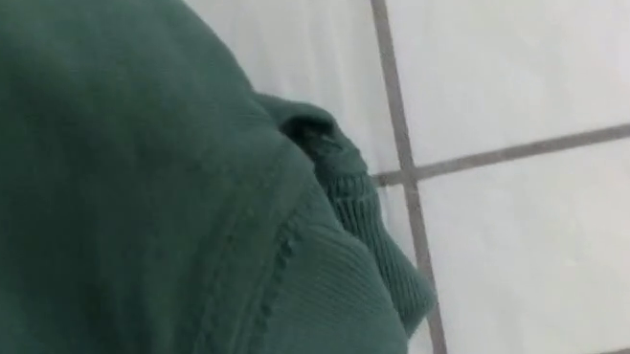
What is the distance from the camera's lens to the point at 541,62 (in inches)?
6.35

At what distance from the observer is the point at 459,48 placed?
16.0cm

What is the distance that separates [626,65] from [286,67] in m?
0.061

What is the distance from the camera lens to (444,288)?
158 millimetres

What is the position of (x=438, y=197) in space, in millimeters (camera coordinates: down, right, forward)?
(4, 22, 159)

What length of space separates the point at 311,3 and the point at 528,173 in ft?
0.162

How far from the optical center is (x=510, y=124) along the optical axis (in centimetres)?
16.1

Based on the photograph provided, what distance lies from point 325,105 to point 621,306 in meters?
0.066

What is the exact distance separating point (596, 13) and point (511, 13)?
15 mm

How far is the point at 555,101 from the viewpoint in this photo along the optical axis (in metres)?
0.162

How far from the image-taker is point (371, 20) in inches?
6.22

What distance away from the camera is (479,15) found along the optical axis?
0.160m

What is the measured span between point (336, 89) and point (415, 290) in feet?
0.128

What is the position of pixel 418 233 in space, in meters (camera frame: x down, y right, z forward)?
(0.010, 0.019, 0.158)

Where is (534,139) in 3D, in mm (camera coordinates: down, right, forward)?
(-7, 39, 161)

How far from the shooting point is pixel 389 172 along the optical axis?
6.22 inches

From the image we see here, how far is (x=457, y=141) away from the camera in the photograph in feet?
0.523

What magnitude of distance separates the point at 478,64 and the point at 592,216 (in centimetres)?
3.5
